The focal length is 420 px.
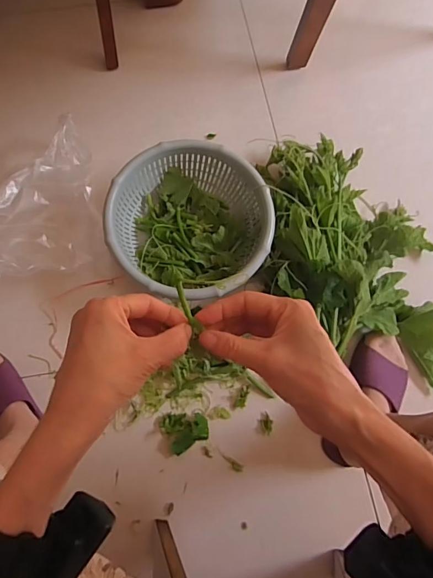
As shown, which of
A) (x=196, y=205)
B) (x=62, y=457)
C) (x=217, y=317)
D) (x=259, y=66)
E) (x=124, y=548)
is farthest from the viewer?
(x=259, y=66)

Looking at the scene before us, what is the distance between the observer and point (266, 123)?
894 millimetres

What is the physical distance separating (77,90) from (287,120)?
0.469 metres

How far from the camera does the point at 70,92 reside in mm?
874

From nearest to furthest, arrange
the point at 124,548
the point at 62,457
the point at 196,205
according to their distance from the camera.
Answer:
1. the point at 62,457
2. the point at 124,548
3. the point at 196,205

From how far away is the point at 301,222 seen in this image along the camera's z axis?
71.2cm

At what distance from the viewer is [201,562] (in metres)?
0.699

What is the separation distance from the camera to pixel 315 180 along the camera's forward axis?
81.5cm

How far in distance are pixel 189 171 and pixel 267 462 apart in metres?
0.534

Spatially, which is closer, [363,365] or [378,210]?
[363,365]

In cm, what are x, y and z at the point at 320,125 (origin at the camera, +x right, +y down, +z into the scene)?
(21.9, -35.6, 90.0)

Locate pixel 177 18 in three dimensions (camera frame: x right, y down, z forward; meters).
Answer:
(-0.096, -0.652, 0.948)

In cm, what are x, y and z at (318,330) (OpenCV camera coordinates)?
(7.2, 2.7, 32.0)

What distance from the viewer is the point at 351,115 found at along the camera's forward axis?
906 millimetres

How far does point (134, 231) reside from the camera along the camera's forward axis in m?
0.781

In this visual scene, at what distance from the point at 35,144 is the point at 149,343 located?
28.29 inches

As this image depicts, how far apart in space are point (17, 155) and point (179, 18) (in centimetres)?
51.0

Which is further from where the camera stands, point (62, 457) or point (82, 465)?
point (82, 465)

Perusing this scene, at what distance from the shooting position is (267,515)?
722 millimetres

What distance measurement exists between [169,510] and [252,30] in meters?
1.000

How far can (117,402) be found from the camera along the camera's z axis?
26.9cm

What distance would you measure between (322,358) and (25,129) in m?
0.815

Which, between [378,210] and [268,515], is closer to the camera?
[268,515]
